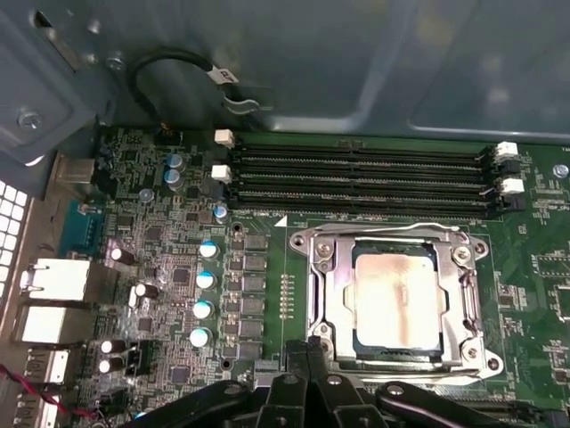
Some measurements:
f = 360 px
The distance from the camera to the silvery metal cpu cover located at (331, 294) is 16.9 centimetres.
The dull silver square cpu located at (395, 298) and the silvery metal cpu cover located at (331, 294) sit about 3.0 centimetres from each other.
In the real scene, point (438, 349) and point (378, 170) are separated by 9.4 centimetres, point to point.
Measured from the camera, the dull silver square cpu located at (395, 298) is 16.7 centimetres away.
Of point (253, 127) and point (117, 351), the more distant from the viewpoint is point (253, 127).
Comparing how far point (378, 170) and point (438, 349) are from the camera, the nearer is point (438, 349).
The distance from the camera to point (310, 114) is 19.3 centimetres.
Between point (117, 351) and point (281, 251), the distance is 8.9 centimetres.
